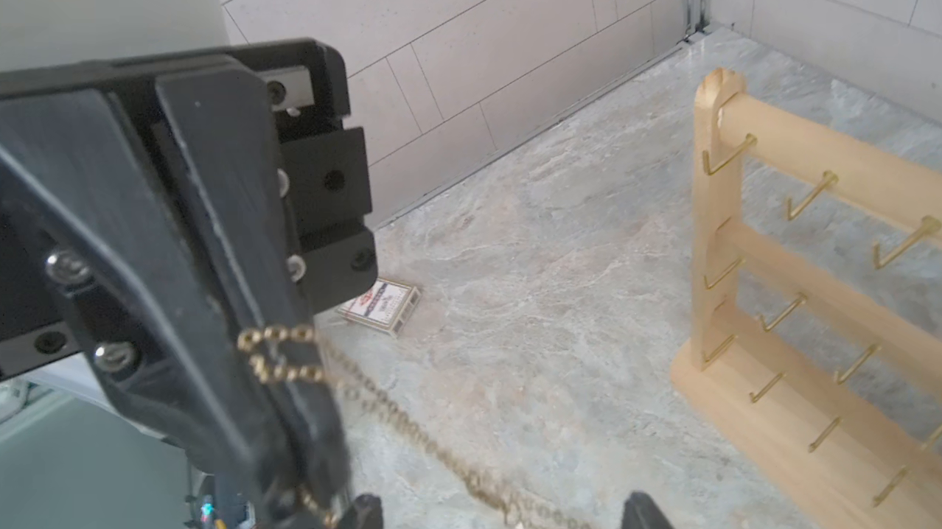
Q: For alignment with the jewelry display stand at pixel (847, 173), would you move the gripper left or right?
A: right
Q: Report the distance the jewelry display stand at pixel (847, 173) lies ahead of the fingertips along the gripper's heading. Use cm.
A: about 14.5 centimeters
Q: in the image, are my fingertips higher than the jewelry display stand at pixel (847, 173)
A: no
